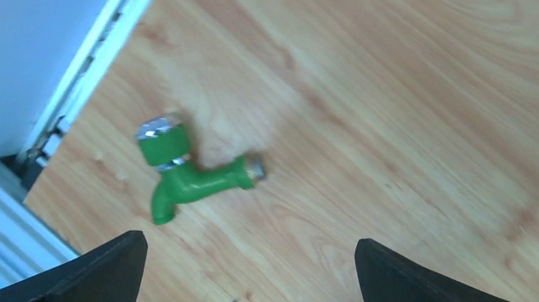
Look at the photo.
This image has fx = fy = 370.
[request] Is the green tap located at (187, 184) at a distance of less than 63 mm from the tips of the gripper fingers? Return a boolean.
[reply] False
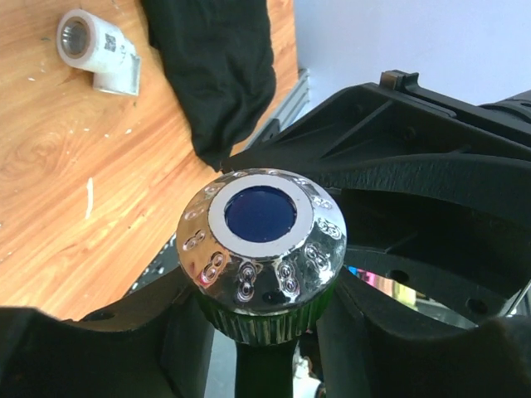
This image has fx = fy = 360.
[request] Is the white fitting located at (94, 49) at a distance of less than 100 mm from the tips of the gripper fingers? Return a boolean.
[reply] False
